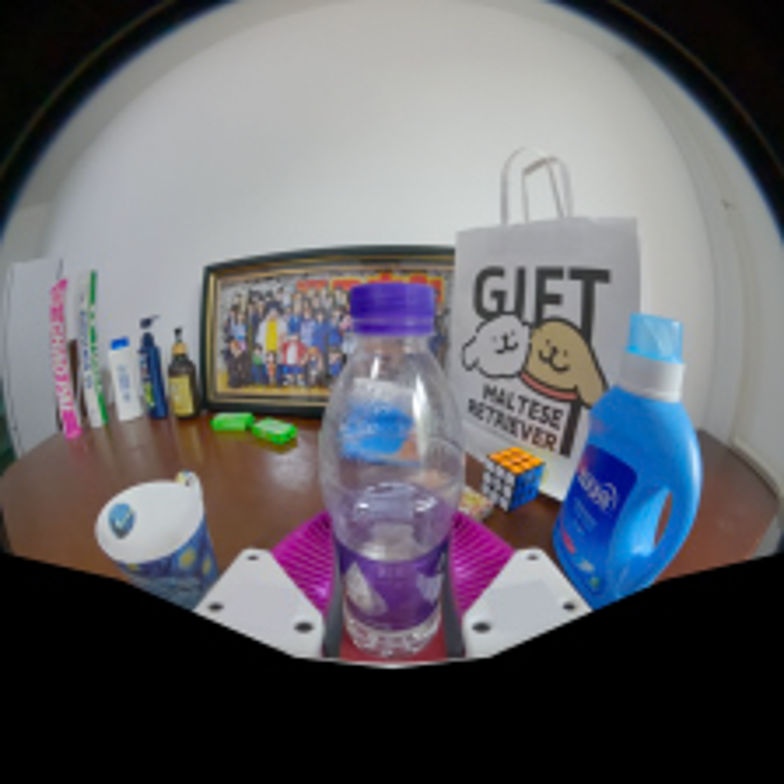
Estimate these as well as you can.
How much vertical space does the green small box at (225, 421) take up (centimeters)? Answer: 2.2
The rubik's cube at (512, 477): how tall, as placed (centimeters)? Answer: 6.0
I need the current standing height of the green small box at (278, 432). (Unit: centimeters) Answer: 2.3
